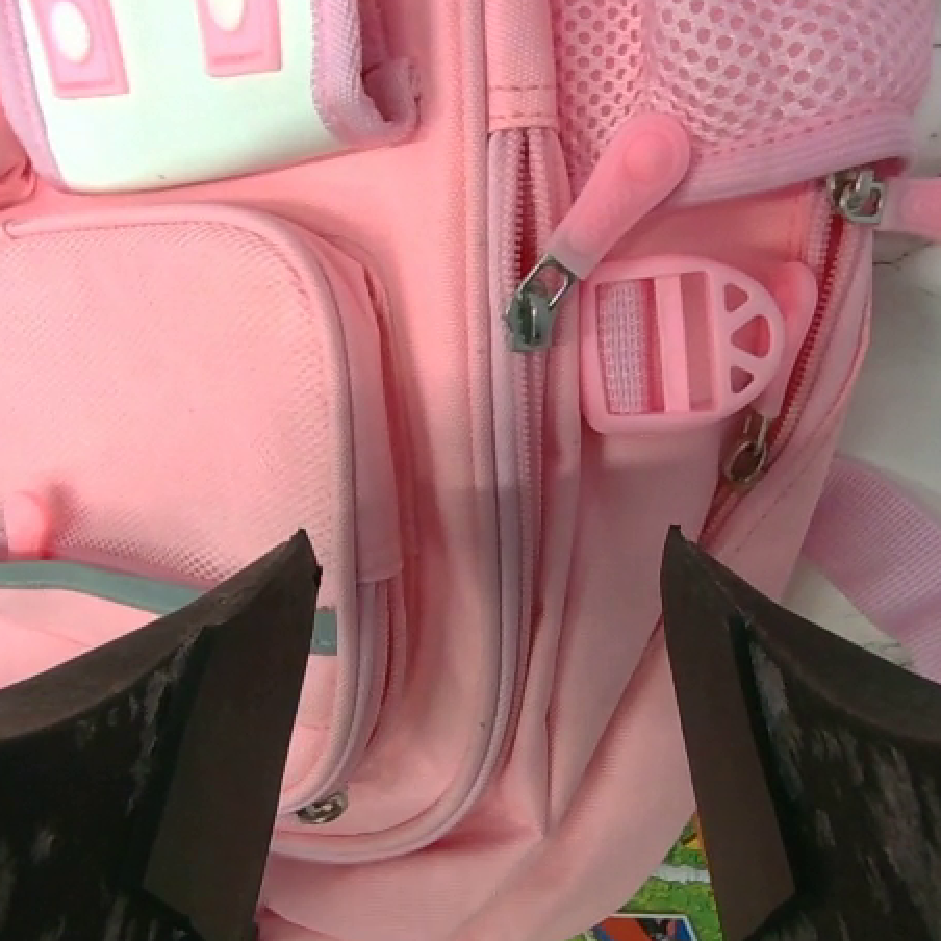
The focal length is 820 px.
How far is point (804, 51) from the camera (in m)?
0.134
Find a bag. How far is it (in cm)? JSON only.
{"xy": [525, 334], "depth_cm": 15.4}
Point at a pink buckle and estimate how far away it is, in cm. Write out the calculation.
Pixel: (683, 344)
Opposite edges: (581, 345), (785, 345)
Size in pixels = 785 - 581 = 204 px
True size ≈ 3.8 cm
Distance = focal length * true size / size in pixels = 820 * 3.8 / 204 = 15.3 cm
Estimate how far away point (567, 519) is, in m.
0.166
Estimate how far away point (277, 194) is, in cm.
17.5
